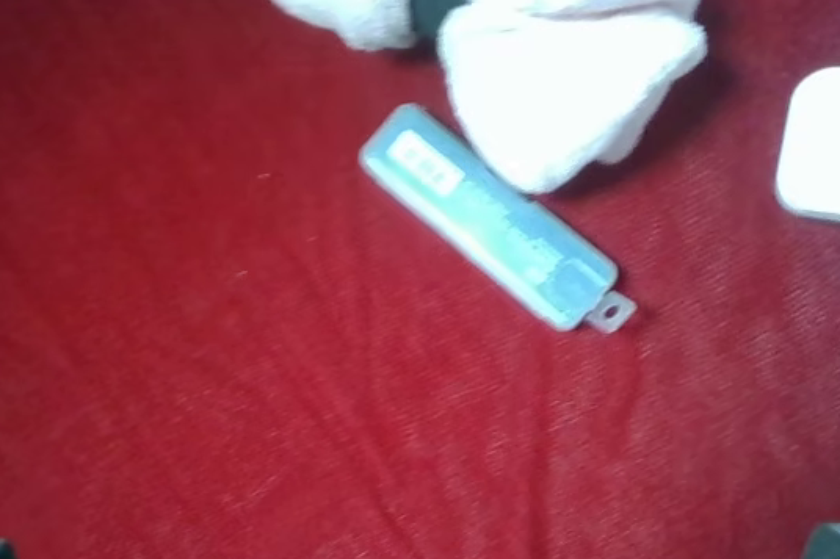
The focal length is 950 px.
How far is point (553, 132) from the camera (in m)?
0.380
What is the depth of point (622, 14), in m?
0.367
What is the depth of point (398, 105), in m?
0.449
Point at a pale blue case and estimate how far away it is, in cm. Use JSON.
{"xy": [489, 219], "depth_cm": 42.3}
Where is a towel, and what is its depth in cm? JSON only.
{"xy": [560, 63], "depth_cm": 37.2}
